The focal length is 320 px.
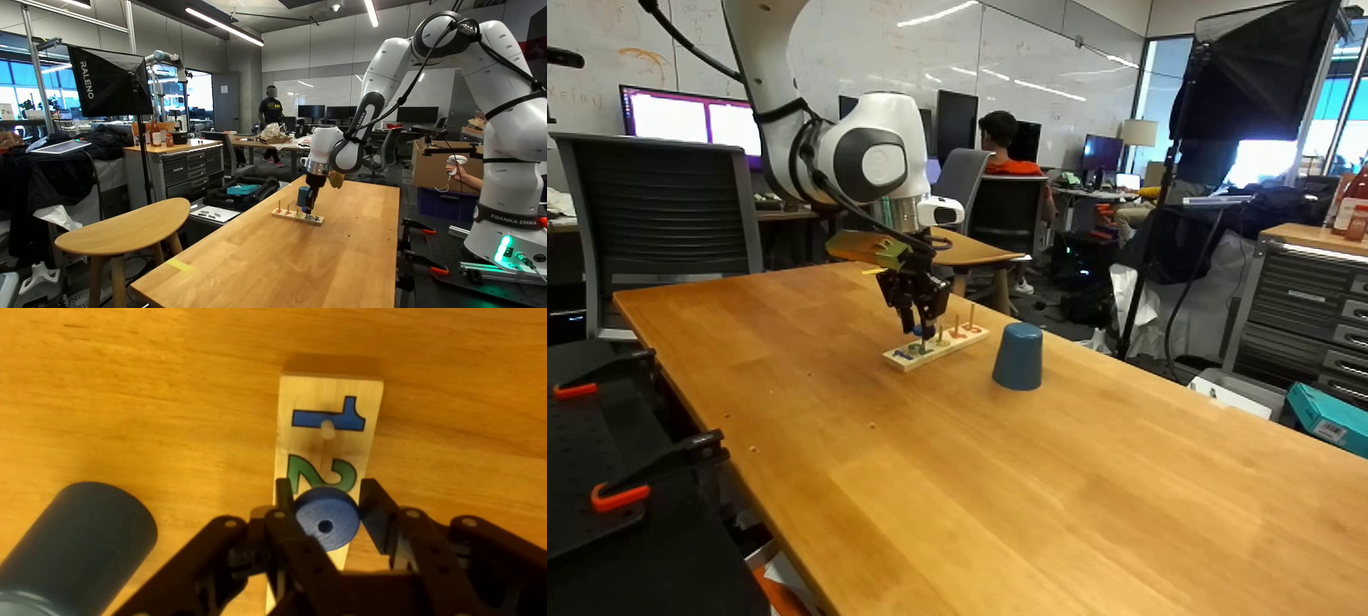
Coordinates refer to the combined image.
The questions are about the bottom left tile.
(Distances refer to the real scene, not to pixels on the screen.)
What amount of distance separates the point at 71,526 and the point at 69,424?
2.49 inches

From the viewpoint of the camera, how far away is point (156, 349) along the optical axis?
17.6cm

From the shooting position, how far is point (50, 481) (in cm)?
22.5

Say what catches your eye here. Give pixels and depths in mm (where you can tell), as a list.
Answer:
- blue ring (331, 524)
- wooden stand (292, 389): 170 mm

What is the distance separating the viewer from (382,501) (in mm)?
143

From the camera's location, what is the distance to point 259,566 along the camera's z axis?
0.119 meters

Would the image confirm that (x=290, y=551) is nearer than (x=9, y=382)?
Yes

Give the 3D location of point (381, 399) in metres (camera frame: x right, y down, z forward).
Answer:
(0.060, -0.035, 0.181)

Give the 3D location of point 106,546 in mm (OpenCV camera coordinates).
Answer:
(-104, 53, 202)

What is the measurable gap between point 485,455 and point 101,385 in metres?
0.230

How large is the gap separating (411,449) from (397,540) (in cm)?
8.4

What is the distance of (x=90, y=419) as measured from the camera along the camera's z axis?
19.9cm

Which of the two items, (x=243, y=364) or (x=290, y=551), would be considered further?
(x=243, y=364)

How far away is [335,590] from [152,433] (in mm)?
161

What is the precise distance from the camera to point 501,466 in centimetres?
19.6

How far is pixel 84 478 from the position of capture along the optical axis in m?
0.222

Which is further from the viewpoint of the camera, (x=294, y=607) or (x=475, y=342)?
(x=475, y=342)

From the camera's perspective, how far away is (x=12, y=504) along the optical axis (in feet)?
0.785
